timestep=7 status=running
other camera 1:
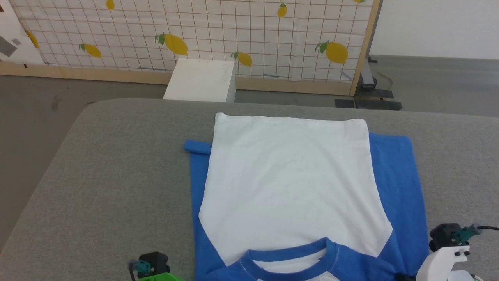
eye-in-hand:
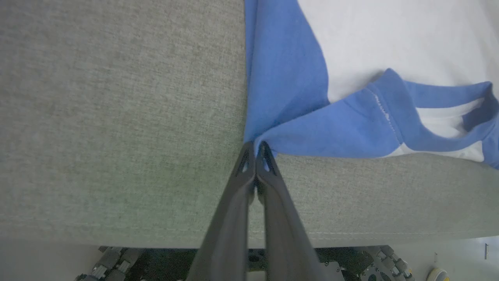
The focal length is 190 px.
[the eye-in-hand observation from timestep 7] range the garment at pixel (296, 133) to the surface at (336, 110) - 3.4 cm
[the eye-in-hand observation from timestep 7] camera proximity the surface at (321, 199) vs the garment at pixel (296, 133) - the garment at pixel (296, 133)
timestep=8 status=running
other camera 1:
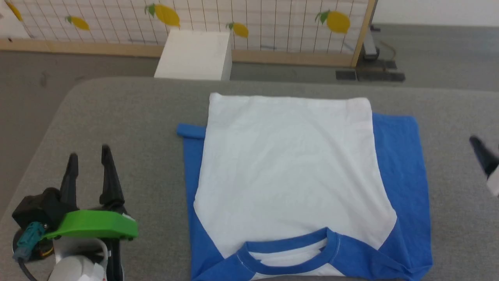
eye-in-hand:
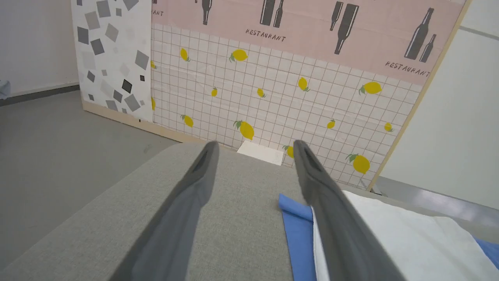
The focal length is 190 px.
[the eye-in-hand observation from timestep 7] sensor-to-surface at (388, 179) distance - 16.1 cm
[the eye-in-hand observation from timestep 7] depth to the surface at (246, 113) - 11.6 cm
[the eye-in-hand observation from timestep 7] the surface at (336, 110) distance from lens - 12.8 cm
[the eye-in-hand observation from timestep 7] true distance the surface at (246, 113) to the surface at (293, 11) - 6.9 cm
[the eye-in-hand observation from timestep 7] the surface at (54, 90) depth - 8.4 cm
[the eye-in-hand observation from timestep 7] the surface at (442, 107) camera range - 16.7 cm
